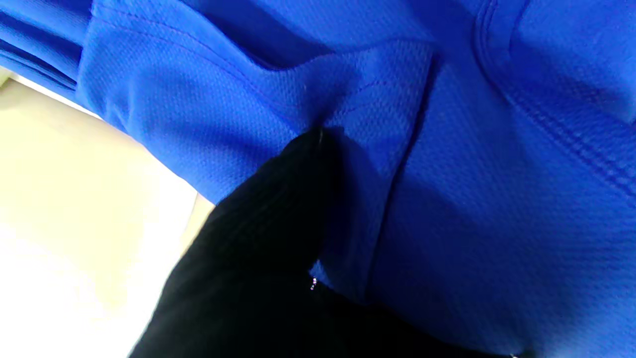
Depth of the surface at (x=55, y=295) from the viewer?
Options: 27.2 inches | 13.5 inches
13.5 inches

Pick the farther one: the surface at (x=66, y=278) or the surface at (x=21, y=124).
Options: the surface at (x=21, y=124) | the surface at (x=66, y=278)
the surface at (x=21, y=124)

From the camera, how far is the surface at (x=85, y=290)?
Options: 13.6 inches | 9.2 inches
13.6 inches

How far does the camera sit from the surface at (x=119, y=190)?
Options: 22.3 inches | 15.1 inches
15.1 inches

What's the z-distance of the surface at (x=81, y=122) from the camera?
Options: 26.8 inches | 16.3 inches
16.3 inches

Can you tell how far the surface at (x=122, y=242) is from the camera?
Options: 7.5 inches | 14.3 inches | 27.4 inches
14.3 inches

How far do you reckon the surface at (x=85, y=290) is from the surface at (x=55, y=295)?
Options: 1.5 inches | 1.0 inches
1.5 inches

